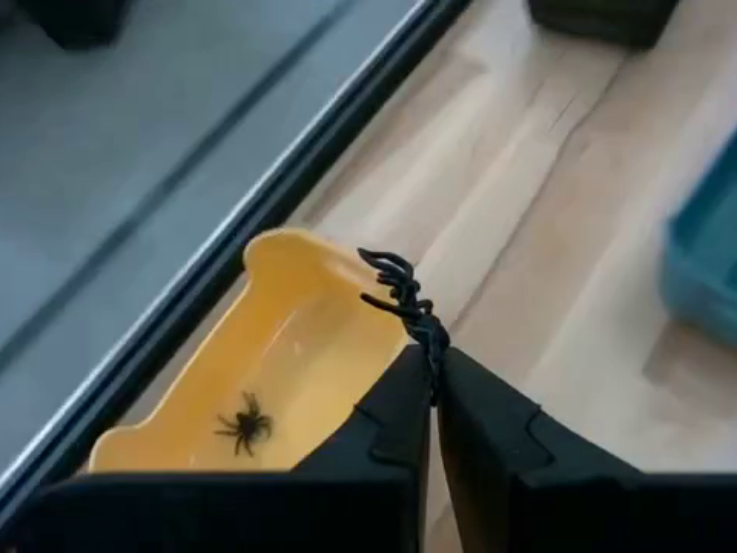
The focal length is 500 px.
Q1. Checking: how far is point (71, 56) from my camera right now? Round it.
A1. Point (71, 56) sits about 207 centimetres away.

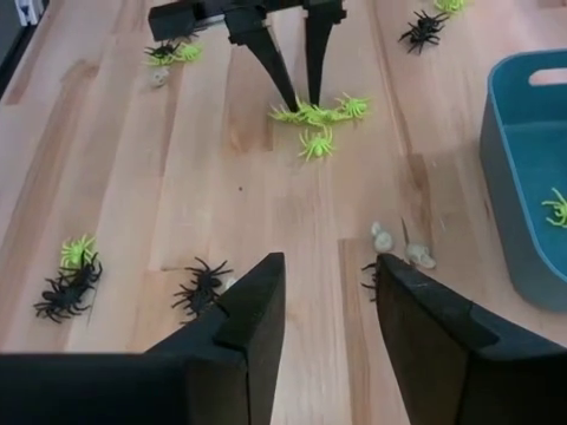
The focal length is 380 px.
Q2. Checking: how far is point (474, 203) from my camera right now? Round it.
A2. Point (474, 203) sits about 25 centimetres away.

